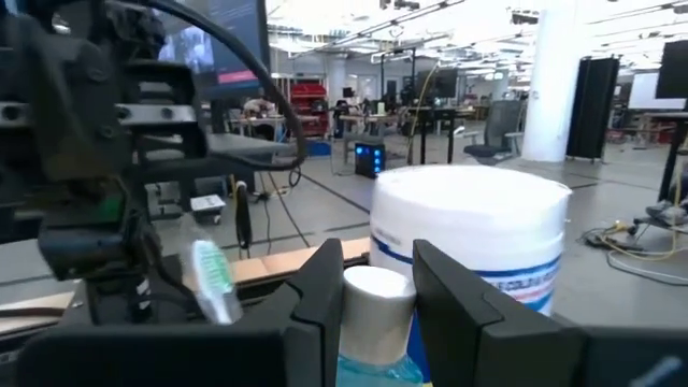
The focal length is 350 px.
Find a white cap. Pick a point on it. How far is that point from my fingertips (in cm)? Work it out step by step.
Where the fingertips would meet: at (376, 254), depth ≈ 10.9 cm
White cap: at (378, 289), depth ≈ 9.4 cm
Ahead = object depth − fingertip depth = 9.4 − 10.9 = -1.5 cm
Right of the fingertips ≈ -0.1 cm
Down from the fingertips ≈ 0.7 cm
Distance = √(ahead² + right² + down²) = √((-1.5)² + (-0.1)² + 0.7²) = 1.7 cm
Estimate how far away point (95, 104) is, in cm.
15.5
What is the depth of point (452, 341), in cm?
7.2
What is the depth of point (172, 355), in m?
0.035
